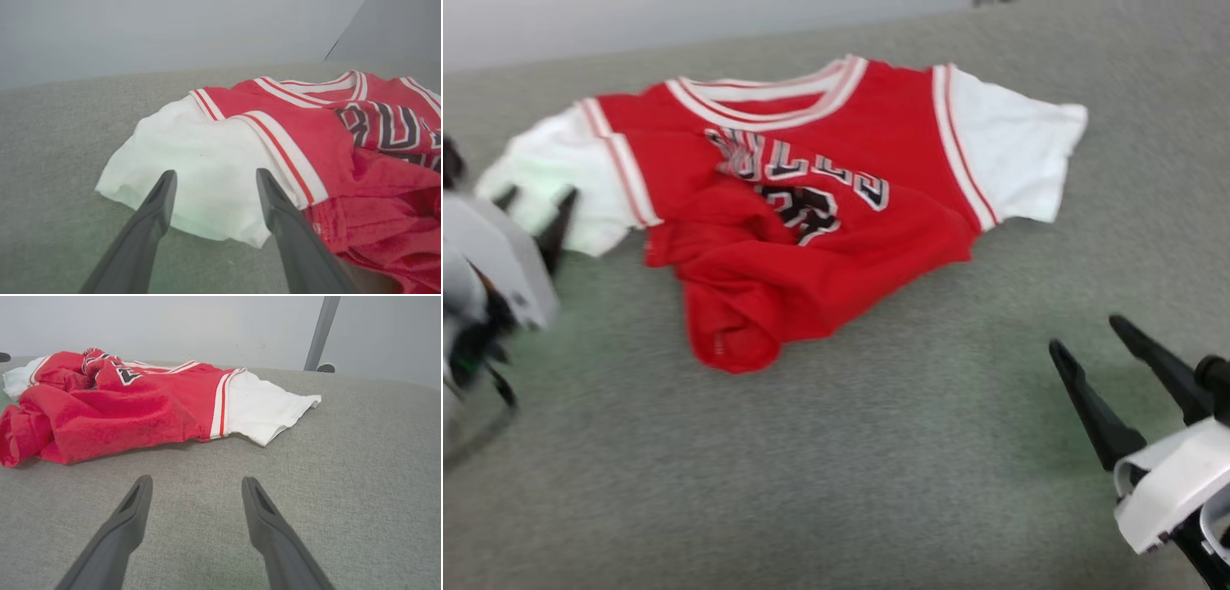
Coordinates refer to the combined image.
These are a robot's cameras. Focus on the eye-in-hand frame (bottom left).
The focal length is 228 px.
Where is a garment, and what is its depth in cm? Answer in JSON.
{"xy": [121, 406], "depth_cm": 22.6}
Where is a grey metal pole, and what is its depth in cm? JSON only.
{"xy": [321, 323], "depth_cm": 47.7}
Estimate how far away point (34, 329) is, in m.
0.618
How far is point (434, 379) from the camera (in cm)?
50.4
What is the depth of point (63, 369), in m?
0.290
